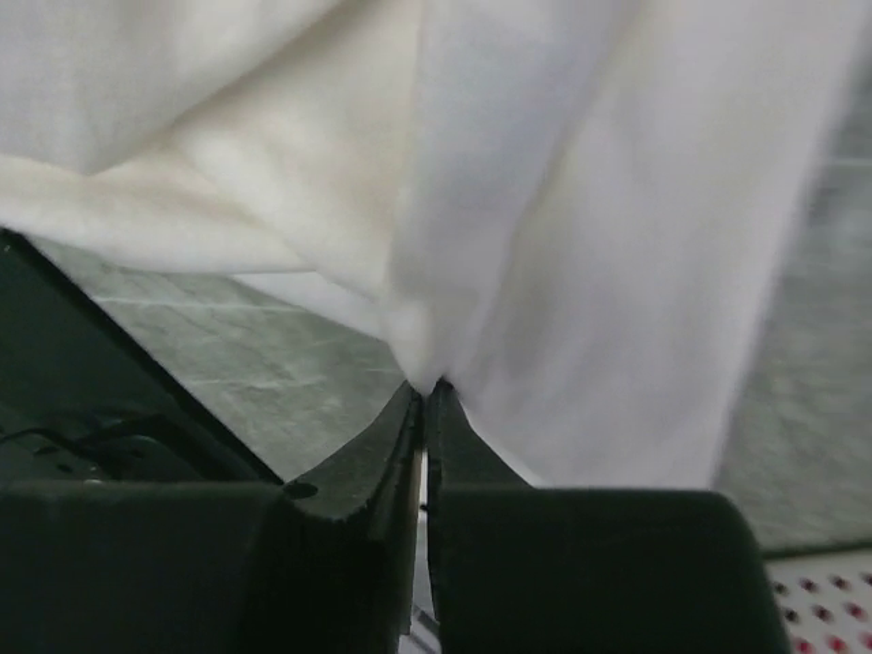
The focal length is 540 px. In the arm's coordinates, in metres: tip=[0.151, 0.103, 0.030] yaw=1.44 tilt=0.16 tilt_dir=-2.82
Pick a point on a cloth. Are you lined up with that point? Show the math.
Cloth: at (540, 194)
Where the gripper would land: (429, 373)
Gap right in the picture ≈ 0.027 m
Gap up in the picture ≈ 0.050 m
Picture right, in the arm's axes = (cos(yaw), sin(yaw)) = (cos(1.44), sin(1.44)) = (0.130, 0.991)
Picture up, in the arm's axes = (-sin(yaw), cos(yaw)) = (-0.991, 0.130)
Move = gap right * picture right + gap up * picture up = 0.027 * (0.130, 0.991) + 0.050 * (-0.991, 0.130) = (-0.046, 0.033) m
New position = tip + move = (0.151, 0.103) + (-0.046, 0.033) = (0.105, 0.136) m
Length of the move = sqrt((-0.046)^2 + 0.033^2) = 0.057 m
Lined up (within 0.02 m)? 0.057 >= 0.02, so no
